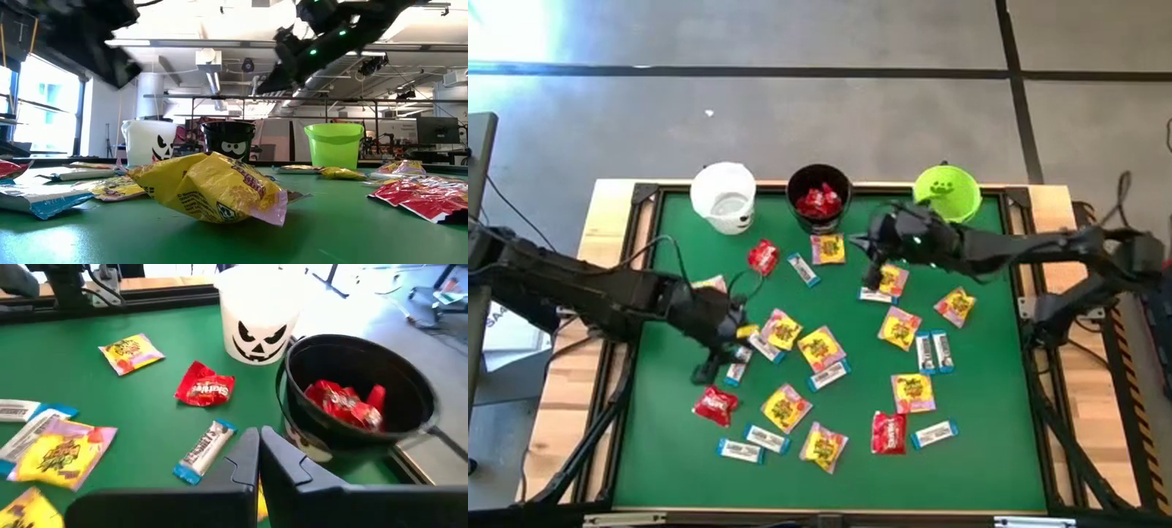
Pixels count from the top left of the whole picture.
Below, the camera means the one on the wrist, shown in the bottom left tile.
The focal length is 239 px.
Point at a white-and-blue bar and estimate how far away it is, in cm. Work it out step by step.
Position in the image: (204, 451)
Endpoints: (183, 479), (225, 421)
Span in the image = √((225 - 183)² + (479 - 421)²) = 72 px
Physical span ≈ 9.2 cm
Distance from the camera = focal length × physical span / span in the image = 239 × 9.2 / 72 = 30.5 cm
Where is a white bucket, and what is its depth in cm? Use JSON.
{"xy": [259, 315], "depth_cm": 33.7}
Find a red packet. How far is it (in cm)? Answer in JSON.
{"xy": [206, 389], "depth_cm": 34.5}
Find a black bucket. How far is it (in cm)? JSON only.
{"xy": [312, 422], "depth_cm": 21.8}
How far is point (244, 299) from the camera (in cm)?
32.6
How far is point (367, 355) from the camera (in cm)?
28.8
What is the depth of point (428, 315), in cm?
269.2
